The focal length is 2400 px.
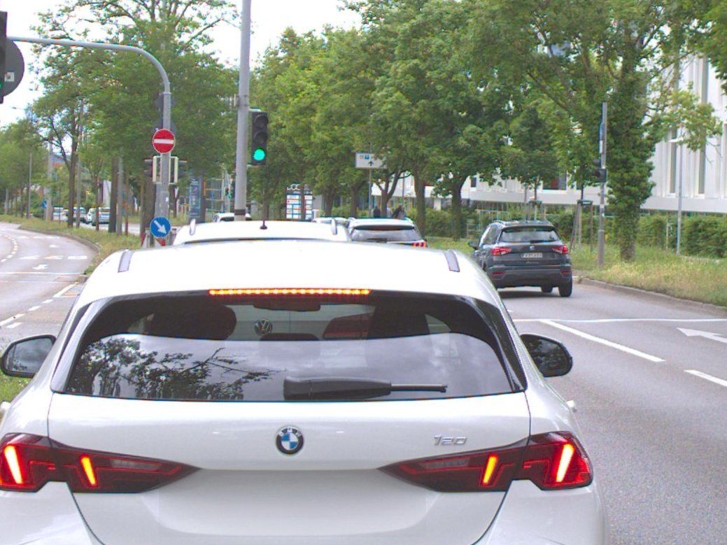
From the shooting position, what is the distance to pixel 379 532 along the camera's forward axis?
247 inches

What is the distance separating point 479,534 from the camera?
6.23m

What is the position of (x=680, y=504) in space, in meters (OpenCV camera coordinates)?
(1.80, 1.31, 13.67)

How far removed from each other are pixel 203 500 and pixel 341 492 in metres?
0.37

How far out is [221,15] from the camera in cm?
7525

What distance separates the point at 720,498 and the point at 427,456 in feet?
26.0

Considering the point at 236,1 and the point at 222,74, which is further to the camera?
the point at 236,1

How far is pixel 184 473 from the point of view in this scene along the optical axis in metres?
6.16

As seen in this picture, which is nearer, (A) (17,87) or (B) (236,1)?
(A) (17,87)

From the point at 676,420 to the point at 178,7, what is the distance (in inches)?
1901

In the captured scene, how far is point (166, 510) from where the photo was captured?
6.21 m

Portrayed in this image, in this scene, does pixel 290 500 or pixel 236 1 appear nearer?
pixel 290 500

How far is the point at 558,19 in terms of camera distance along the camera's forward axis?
6271 cm

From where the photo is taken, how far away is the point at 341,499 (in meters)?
6.22

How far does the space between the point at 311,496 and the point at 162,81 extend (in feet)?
194

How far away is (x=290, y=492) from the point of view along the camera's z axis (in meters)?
6.19

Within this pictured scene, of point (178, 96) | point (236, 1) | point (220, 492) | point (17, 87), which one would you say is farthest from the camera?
point (236, 1)

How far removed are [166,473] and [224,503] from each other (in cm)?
19

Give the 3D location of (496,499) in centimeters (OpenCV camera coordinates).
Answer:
(35, 59, 626)

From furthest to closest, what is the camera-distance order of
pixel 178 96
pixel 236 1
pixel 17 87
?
pixel 236 1 > pixel 178 96 > pixel 17 87

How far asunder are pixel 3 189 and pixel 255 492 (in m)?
16.5

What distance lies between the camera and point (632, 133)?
213 feet

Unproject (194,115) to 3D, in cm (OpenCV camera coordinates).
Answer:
(-451, -416, 6381)
